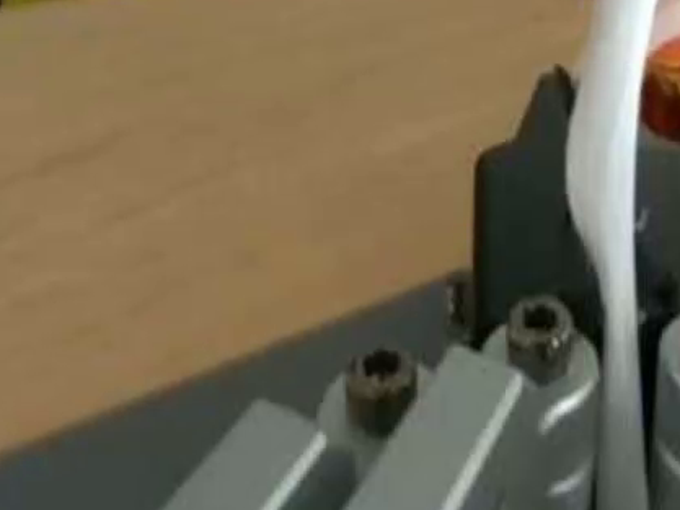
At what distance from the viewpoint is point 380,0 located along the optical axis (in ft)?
2.240

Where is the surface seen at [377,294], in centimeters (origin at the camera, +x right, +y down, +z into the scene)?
(2.7, 1.9, 55.1)

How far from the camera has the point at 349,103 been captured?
0.621 meters

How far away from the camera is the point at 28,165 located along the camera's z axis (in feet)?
1.807

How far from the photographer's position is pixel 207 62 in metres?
0.613

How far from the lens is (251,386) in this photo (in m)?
0.505

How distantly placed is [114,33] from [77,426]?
23.3 cm

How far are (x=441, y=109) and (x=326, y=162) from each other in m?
0.106

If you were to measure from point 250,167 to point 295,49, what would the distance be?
99 millimetres

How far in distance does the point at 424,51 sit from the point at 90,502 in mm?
360

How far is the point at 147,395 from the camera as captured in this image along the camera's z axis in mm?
495

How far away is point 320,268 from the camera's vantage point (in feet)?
1.811

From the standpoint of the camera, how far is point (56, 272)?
20.51 inches

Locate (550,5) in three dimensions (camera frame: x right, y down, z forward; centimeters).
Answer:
(19.9, -17.8, 72.1)

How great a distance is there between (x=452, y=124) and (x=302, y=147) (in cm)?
12.3

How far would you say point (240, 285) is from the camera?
537 millimetres

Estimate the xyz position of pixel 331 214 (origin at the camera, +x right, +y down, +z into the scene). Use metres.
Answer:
(-0.004, -0.022, 0.572)

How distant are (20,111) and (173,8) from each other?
0.125 m
